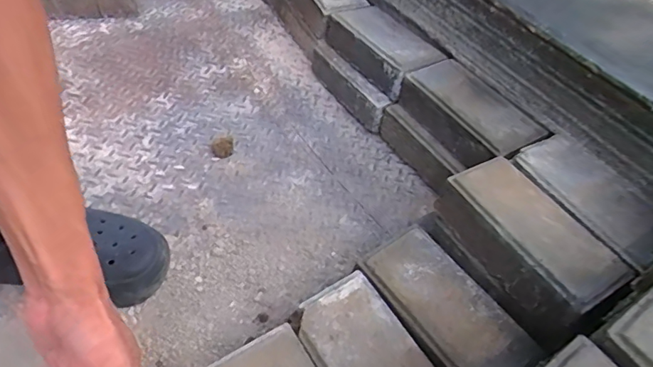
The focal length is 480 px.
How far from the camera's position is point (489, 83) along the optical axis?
75.6 centimetres

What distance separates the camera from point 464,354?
0.511 meters

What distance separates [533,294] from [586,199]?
159mm

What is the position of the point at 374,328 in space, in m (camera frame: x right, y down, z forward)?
(0.051, 0.155, 0.513)

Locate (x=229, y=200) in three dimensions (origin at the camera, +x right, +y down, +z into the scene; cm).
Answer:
(-14.6, 2.6, 72.0)

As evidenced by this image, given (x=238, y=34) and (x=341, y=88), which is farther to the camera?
(x=238, y=34)

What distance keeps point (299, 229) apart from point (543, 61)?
0.423m

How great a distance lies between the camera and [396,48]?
0.812 meters

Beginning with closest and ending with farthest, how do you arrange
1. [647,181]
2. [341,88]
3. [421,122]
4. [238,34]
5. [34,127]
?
[34,127] → [647,181] → [421,122] → [341,88] → [238,34]

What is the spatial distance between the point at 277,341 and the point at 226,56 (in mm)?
600

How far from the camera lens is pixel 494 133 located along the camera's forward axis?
67.1 centimetres

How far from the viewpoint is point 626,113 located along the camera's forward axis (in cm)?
61.5

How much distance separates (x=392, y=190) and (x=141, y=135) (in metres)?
0.416

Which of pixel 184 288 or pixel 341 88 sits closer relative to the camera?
pixel 184 288

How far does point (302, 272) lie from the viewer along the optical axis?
642 millimetres

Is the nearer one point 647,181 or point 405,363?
point 405,363

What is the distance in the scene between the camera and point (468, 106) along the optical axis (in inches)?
28.47

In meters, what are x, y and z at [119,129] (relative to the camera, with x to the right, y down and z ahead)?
(-0.335, -0.088, 0.777)

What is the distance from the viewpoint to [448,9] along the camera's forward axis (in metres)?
0.775

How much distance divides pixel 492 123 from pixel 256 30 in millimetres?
519

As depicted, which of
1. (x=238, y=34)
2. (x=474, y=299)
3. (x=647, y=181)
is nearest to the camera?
(x=474, y=299)

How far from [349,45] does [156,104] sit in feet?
1.145

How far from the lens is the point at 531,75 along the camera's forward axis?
2.317 feet
